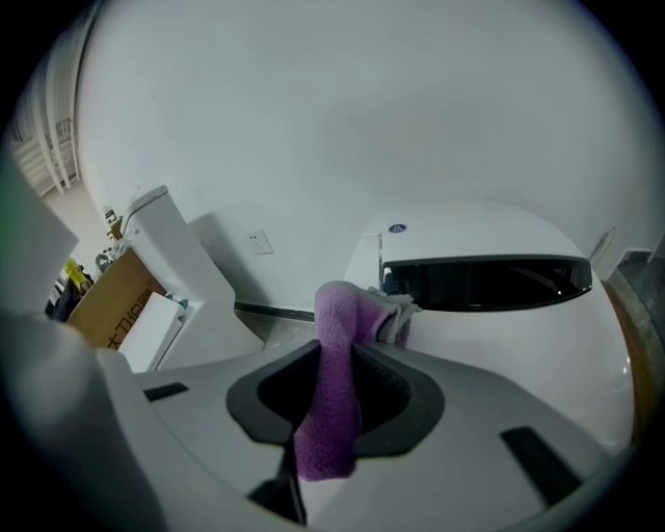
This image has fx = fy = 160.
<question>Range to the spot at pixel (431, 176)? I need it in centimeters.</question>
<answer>Estimated at 24.0 cm.</answer>
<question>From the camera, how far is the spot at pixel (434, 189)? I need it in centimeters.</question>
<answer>I'd estimate 25.3 cm.</answer>
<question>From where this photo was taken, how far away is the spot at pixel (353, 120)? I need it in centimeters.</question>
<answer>It's about 21.2 cm away.</answer>
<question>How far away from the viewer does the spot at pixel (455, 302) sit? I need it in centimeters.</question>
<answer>Close to 11.3 cm.</answer>
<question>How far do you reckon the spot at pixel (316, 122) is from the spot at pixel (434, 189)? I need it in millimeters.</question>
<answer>252 mm or so.</answer>
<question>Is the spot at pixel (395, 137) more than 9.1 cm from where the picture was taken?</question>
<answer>Yep</answer>
